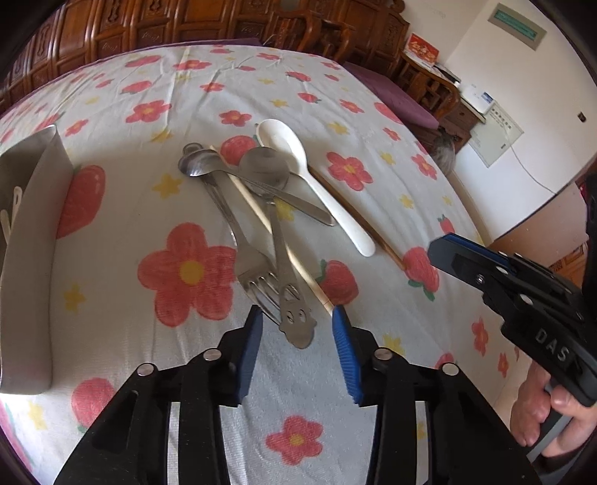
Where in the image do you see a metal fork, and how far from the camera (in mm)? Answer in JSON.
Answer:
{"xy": [246, 257], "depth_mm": 148}

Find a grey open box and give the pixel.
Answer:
(33, 231)

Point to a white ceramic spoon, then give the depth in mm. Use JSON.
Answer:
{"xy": [327, 197], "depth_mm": 189}

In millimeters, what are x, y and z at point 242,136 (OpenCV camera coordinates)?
(-55, -116, 201)

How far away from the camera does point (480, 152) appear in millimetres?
1100

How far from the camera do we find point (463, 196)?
4.318 ft

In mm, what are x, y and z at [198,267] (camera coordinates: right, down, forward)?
(-63, 9, 135)

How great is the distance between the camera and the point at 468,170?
1233mm

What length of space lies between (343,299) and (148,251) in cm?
13.7

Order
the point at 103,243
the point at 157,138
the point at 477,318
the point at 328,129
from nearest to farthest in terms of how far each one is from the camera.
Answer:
the point at 103,243 → the point at 157,138 → the point at 477,318 → the point at 328,129

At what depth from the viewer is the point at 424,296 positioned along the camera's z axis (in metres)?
0.182

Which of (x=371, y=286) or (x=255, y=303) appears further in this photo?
(x=371, y=286)

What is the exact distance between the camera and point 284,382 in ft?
0.393

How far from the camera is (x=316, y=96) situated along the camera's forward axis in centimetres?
29.5

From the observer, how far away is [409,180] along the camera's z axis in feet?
0.847

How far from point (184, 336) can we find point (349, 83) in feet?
1.737

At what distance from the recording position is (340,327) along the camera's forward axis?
10.2cm

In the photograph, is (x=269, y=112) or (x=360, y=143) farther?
(x=360, y=143)

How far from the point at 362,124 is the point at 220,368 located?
343 millimetres

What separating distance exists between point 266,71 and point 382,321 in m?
0.411
